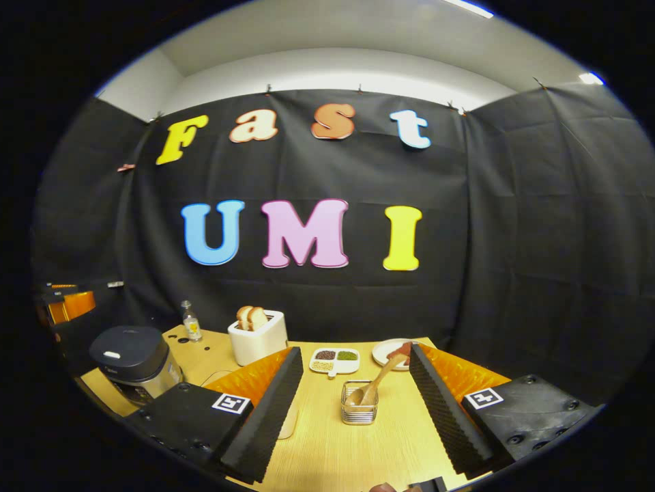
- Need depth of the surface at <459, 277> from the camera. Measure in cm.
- Roughly 99 centimeters.
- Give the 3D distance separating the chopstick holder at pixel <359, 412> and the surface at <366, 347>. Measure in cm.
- Roughly 43 centimeters.
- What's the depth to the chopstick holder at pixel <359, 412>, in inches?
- Roughly 13 inches.
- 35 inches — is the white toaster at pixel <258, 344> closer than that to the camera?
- Yes.
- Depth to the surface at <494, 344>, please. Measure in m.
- Roughly 0.73 meters.
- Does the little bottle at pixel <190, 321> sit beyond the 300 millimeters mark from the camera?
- Yes.
